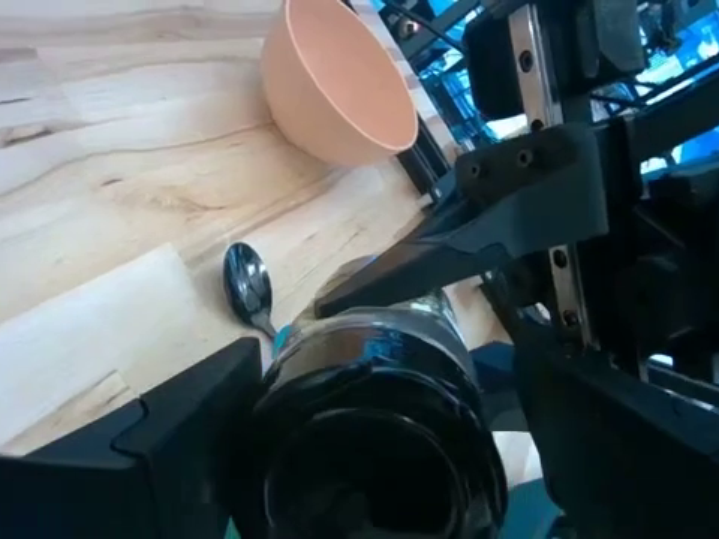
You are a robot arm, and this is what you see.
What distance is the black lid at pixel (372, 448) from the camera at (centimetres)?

7.5 centimetres

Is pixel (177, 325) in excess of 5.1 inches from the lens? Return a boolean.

true

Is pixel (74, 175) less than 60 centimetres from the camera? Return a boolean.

true

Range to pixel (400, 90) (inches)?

17.6 inches

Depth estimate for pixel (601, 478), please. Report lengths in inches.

3.0 inches

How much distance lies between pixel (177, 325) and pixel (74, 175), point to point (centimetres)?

9.7 centimetres

